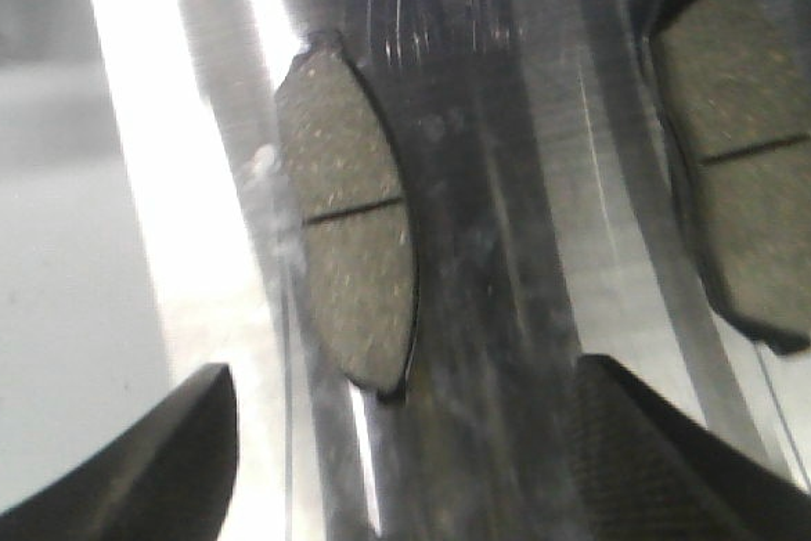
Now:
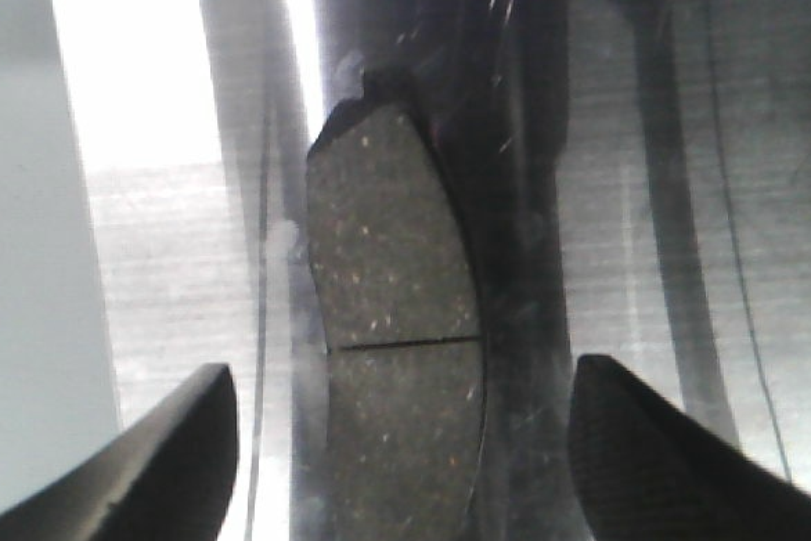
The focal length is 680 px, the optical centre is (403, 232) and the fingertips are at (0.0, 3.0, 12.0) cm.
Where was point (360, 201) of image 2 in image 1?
[312, 113]
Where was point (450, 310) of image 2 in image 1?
[381, 181]
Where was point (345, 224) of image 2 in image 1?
[304, 131]
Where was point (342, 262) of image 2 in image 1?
[305, 157]
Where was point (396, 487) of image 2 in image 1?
[359, 314]
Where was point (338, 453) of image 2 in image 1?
[316, 298]
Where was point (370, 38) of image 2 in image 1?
[310, 12]
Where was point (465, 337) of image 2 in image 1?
[394, 198]
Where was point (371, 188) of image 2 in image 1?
[319, 103]
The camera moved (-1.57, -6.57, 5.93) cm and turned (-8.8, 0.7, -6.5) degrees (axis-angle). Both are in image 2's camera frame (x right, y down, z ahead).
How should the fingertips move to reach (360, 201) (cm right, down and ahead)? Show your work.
In image 1: (312, 113)
Lens distortion: small
Without the rotation = (312, 113) rotated by (8.8, -0.7, 6.5) degrees = (320, -9)
Parallax in y = -9 - 201 = -210 px
Pixels from centre = -9 - 232 = -241 px
Depth = (focal length × move down - pixels from centre × move ahead) / parallax = (680 × (-6.57) - (-241) × 5.93) / (-210) = (-4467.6 - (-1429.13)) / (-210) = -3038.47 / (-210) = 14.5 cm
Right of the camera = (x - centre x) × depth / focal length = (360 - 403) × 14.5 / 680 = -0.9 cm
Down from the camera = (y - centre y) × depth / focal length = (201 - 232) × 14.5 / 680 = -0.7 cm
Offset = (right, down, depth) - fingertips = (-0.9, -0.7, 14.5) - (0.0, 3.0, 12.0) = (-0.9, -3.7, 2.5) cm
Is that point where the fingertips would close? no
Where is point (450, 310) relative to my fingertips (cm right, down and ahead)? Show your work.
In image 1: (381, 181)
Lens distortion: small
Without the rotation = (381, 181) rotated by (8.8, -0.7, 6.5) degrees = (384, 71)
Parallax in y = 71 - 310 = -239 px
Pixels from centre = 71 - 232 = -161 px
Depth = (focal length × move down - pixels from centre × move ahead) / parallax = (680 × (-6.57) - (-161) × 5.93) / (-239) = (-4467.6 - (-954.73)) / (-239) = -3512.87 / (-239) = 14.7 cm
Right of the camera = (x - centre x) × depth / focal length = (450 - 403) × 14.7 / 680 = 1.0 cm
Down from the camera = (y - centre y) × depth / focal length = (310 - 232) × 14.7 / 680 = 1.7 cm
Offset = (right, down, depth) - fingertips = (1.0, 1.7, 14.7) - (0.0, 3.0, 12.0) = (1.0, -1.3, 2.7) cm
Is that point where the fingertips would close? no
